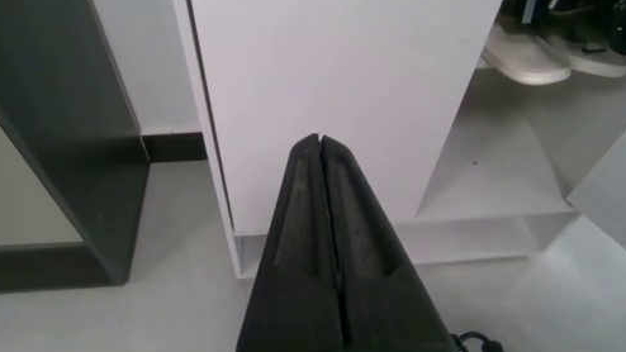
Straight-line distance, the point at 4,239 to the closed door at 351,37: 49 cm.
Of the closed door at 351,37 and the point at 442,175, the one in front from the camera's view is the closed door at 351,37.
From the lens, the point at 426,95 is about 40 cm away.
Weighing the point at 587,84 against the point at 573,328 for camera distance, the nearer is the point at 587,84.
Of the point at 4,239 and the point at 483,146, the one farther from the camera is the point at 483,146.
